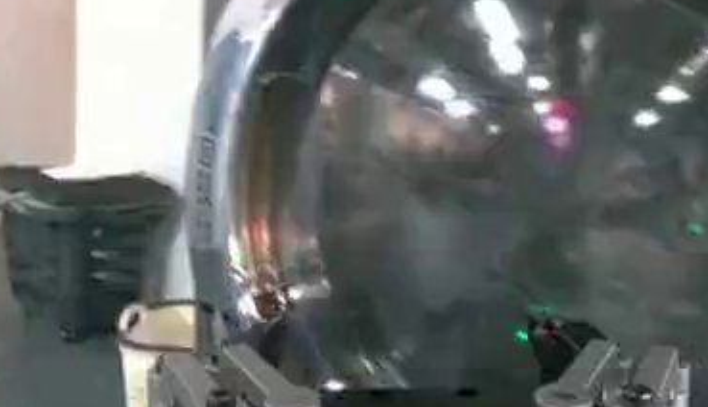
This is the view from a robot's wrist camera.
Could you estimate how far the spot at pixel (x=332, y=267) is from the camera? Reply in plain English. The spot at pixel (x=332, y=267) has a depth from the camera of 531 mm.
How far into the scene is the spot at pixel (x=39, y=271), counting from the camera? Reply in plain English. In this image, the depth of the spot at pixel (x=39, y=271) is roughly 1711 mm.
I wonder if the spot at pixel (x=430, y=16) is further away from the camera than the spot at pixel (x=27, y=208). No
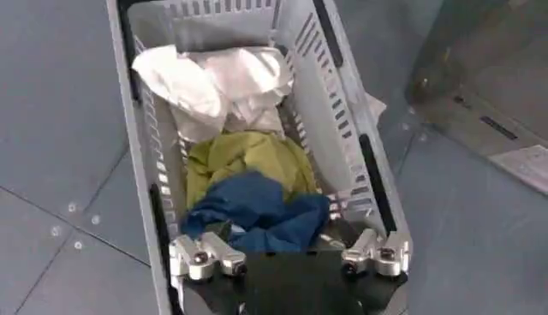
Could you estimate how far the spot at pixel (x=10, y=135) is from the camera? Reply in plain English. The spot at pixel (x=10, y=135) has a depth from the camera of 512 mm.
How far into the scene is the spot at pixel (x=22, y=32), counting from the camera? Reply in plain English. In this image, the depth of the spot at pixel (x=22, y=32) is roughly 557 mm.
I wonder if the spot at pixel (x=97, y=120) is further away from the camera than the spot at pixel (x=384, y=122). No
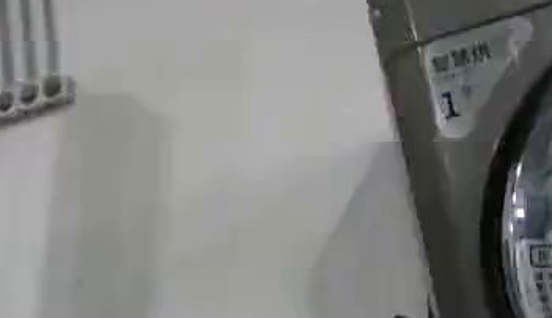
Could you estimate how far the spot at pixel (x=392, y=255) is from the camera? Reply in plain English. The spot at pixel (x=392, y=255) has a depth from the camera of 1366 mm.
How far into the scene is the spot at pixel (x=57, y=225), counting from the camera? Reply in plain English. In this image, the depth of the spot at pixel (x=57, y=225) is roughly 1641 mm.
I wonder if the spot at pixel (x=477, y=227) is further away from the camera than the spot at pixel (x=49, y=257). No
